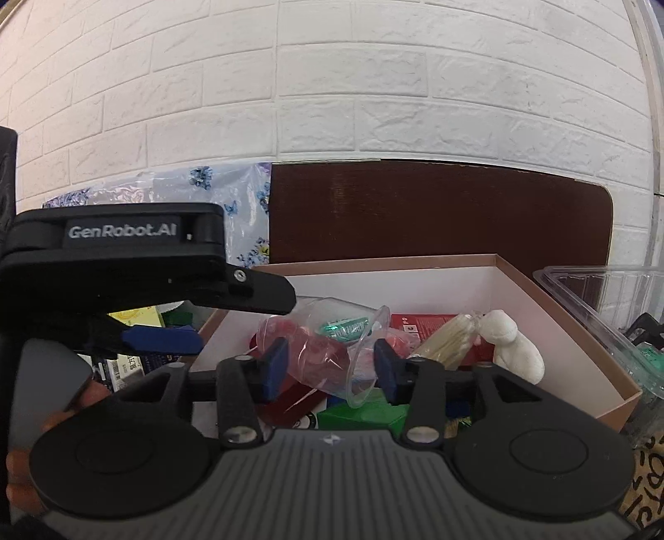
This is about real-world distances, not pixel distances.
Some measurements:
Input: What's the spatial distance between pixel x=493, y=65 and pixel x=481, y=208? Use a full sentence.
Output: The segment joining pixel x=493, y=65 and pixel x=481, y=208 has a length of 8.4in.
Input: What's the spatial distance between pixel x=437, y=104 and pixel x=186, y=96? Use a full sentence.
Output: The segment joining pixel x=437, y=104 and pixel x=186, y=96 has a length of 13.4in.
Input: What's the spatial distance between pixel x=500, y=296 and pixel x=457, y=517? Use a full sentence.
Output: The segment joining pixel x=500, y=296 and pixel x=457, y=517 has a length of 13.5in.
